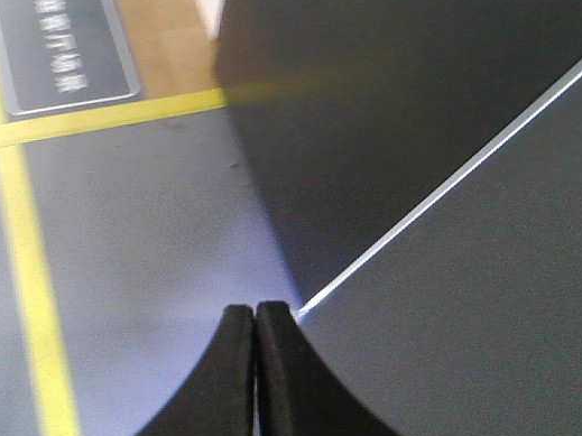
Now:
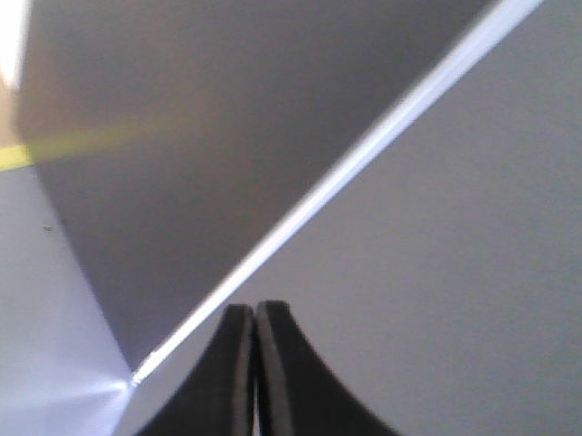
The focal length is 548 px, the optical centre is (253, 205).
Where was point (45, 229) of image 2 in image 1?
[232, 165]
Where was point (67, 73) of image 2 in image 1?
[268, 15]
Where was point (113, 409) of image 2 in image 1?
hidden
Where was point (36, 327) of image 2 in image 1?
[220, 251]
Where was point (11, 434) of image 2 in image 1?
[194, 338]
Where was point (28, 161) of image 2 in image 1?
[222, 104]
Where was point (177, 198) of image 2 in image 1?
[364, 132]
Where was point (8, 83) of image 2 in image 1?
[210, 32]
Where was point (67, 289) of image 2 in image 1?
[248, 222]
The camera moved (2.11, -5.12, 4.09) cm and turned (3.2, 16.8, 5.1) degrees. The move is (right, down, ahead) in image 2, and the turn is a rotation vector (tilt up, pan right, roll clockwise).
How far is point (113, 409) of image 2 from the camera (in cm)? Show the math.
Same point in image 1: hidden, so can't triangulate
Depth: about 106.5 cm
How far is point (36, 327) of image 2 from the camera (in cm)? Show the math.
Same point in image 1: (220, 251)
Lens distortion: small
Without the rotation = (220, 251) rotated by (-3.2, -16.8, -5.1) degrees = (56, 297)
Shift in y = 297 - 327 = -30 px
Pixels from centre = 297 - 205 = 92 px
Depth = (focal length * move down - pixels from centre * move ahead) / shift = (548 * (-5.12) - 92 * 4.09) / (-30) = (-2805.76 - 376.28) / (-30) = -3182.04 / (-30) = 106.1 cm
